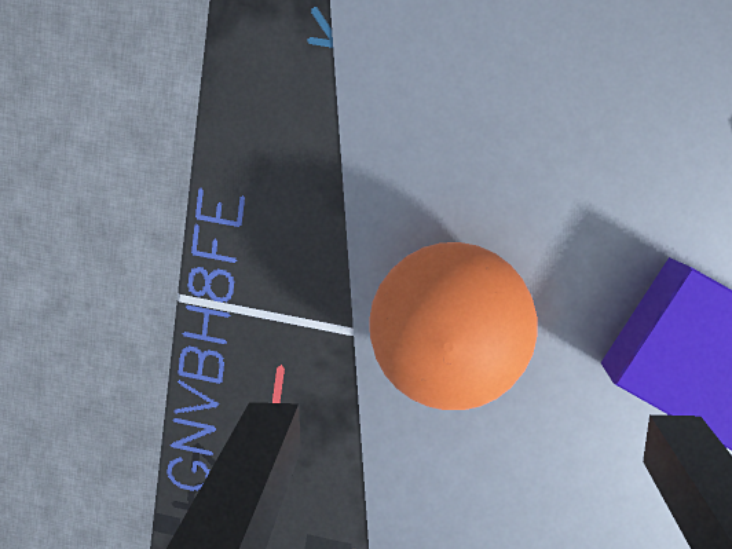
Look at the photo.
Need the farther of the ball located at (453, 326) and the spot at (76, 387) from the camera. the spot at (76, 387)
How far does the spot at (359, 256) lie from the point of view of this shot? 250 mm
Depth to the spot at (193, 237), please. 262 mm
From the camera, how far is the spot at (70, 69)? 1228 mm
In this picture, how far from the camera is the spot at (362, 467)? 264 mm
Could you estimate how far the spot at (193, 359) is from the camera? 270 mm
